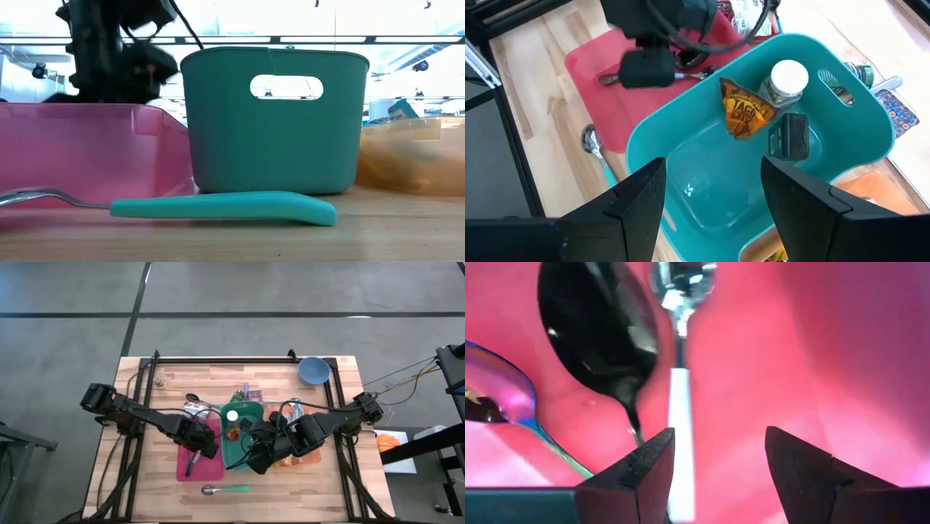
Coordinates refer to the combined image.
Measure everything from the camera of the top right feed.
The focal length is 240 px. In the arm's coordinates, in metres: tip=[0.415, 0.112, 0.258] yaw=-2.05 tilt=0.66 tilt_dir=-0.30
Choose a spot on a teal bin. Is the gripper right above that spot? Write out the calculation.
Teal bin: at (872, 124)
Spot straight below the gripper: (726, 190)
Gap right in the picture ≈ 0.172 m
Gap up in the picture ≈ 0.070 m
Picture right, in the arm's axes = (cos(yaw), sin(yaw)) = (cos(-2.05), sin(-2.05)) = (-0.461, -0.887)
Picture up, in the arm's axes = (-sin(yaw), cos(yaw)) = (0.887, -0.461)
Move = gap right * picture right + gap up * picture up = 0.172 * (-0.461, -0.887) + 0.070 * (0.887, -0.461) = (-0.017, -0.185) m
Goal = tip + move = (0.415, 0.112) + (-0.017, -0.185) = (0.398, -0.073) m
Length of the move = sqrt((-0.017)^2 + (-0.185)^2) = 0.186 m
Lined up (within 0.02 m)? 0.186 >= 0.02, so no
